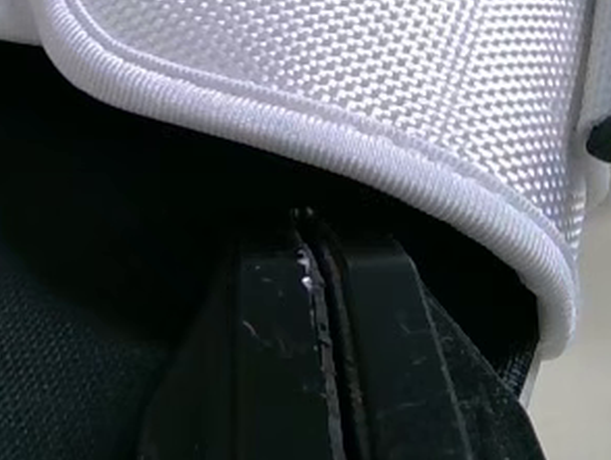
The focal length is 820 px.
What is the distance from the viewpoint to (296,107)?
83 mm

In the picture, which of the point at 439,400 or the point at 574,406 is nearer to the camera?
the point at 439,400

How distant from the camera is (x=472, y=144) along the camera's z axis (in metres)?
0.087

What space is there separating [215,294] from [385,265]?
1.5 centimetres

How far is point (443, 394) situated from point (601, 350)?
0.067m

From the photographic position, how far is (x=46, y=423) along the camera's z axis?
91mm

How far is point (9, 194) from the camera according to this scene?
10.4 centimetres

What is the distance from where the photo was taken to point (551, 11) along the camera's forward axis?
10.0 cm

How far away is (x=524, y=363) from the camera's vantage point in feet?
0.322

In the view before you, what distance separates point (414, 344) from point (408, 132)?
0.026 meters

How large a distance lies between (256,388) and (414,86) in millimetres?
40

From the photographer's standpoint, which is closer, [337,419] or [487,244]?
[337,419]

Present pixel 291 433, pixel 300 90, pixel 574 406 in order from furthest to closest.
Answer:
pixel 574 406, pixel 300 90, pixel 291 433

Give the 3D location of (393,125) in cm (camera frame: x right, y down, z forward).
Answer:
(0.9, -1.1, 8.4)

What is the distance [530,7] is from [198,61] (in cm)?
4.1

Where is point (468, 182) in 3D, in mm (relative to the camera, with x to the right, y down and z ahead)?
(16, -5, 85)

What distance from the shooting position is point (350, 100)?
0.084 meters

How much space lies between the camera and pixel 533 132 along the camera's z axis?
3.62 inches

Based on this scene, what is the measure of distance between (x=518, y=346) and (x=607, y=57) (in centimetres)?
3.5

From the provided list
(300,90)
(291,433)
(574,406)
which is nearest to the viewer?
(291,433)

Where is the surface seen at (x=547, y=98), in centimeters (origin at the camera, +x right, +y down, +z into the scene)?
(2.7, -1.5, 9.5)

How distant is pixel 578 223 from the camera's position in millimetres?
97

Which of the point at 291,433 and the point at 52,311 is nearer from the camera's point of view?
the point at 291,433
